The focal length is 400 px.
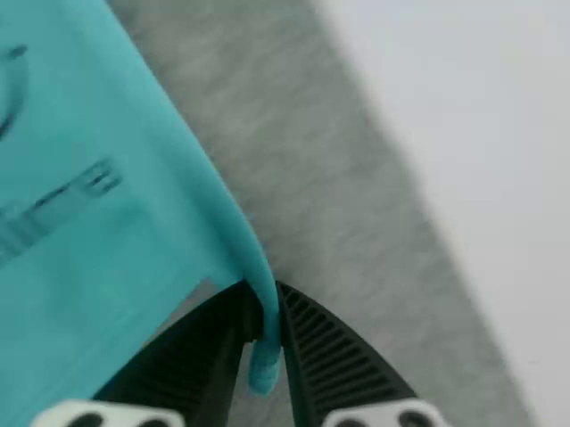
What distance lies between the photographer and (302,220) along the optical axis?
0.244m

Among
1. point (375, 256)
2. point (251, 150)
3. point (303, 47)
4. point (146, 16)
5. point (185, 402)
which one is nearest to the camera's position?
point (185, 402)

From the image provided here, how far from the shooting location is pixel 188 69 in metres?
0.203

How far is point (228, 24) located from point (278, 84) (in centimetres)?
4.2

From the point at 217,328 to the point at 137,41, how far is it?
0.481ft

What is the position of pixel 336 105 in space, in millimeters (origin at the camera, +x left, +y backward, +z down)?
(-35, -271, -73)

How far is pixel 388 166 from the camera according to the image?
300 millimetres

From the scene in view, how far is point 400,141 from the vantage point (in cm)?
30.7

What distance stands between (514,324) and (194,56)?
0.334 m

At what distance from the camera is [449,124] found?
0.938 ft

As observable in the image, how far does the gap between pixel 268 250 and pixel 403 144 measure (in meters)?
0.148

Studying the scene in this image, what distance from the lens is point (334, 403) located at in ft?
0.265

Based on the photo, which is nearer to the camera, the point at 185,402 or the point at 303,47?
the point at 185,402

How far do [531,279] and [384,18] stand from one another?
0.764ft

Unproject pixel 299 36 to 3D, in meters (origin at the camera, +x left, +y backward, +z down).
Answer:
(-0.009, -0.253, -0.111)

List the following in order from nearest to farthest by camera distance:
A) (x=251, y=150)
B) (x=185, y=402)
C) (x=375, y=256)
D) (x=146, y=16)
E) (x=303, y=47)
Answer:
(x=185, y=402)
(x=146, y=16)
(x=251, y=150)
(x=303, y=47)
(x=375, y=256)

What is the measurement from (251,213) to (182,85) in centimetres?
7.4

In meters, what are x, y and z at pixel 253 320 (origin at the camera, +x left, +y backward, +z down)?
(0.009, -0.121, 0.032)

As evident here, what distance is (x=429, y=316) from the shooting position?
0.324 meters

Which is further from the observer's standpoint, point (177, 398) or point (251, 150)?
point (251, 150)

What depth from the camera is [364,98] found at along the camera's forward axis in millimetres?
289

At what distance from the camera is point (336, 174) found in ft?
0.871

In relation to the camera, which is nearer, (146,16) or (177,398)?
(177,398)
